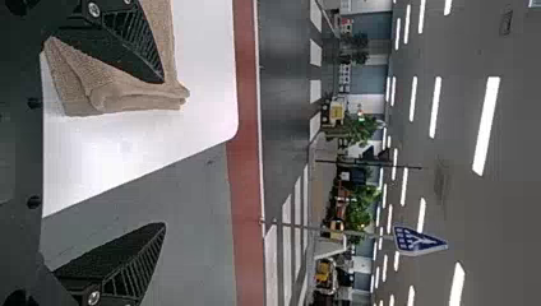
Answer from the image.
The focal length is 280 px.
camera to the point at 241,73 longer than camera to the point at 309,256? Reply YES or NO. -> NO.
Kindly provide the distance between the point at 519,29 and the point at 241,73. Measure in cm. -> It comes to 300 cm.
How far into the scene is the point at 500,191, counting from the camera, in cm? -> Looks like 314 cm.
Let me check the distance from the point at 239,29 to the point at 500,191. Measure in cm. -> Estimated: 339 cm.
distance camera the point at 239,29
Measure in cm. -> Roughly 266 cm.
